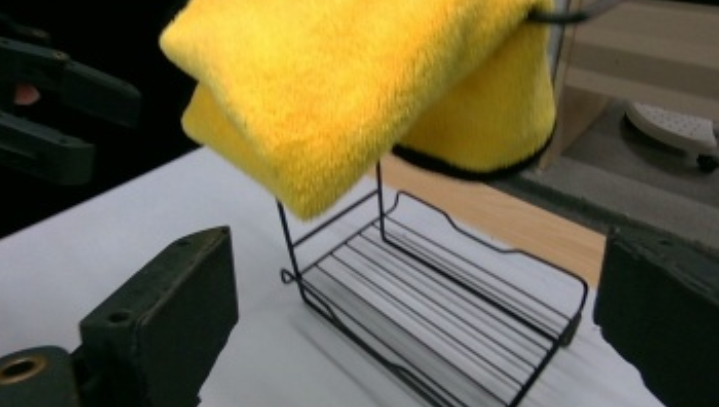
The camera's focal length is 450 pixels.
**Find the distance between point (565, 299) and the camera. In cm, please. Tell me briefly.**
I'd estimate 37.7 cm.

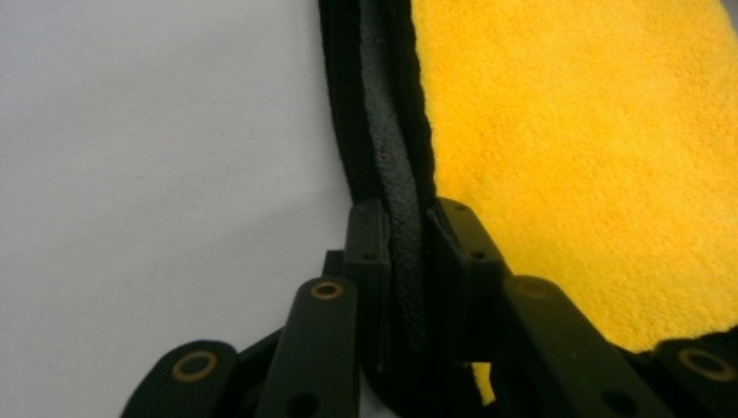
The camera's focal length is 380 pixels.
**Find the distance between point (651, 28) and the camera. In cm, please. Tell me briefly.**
I'd estimate 15.0 cm.

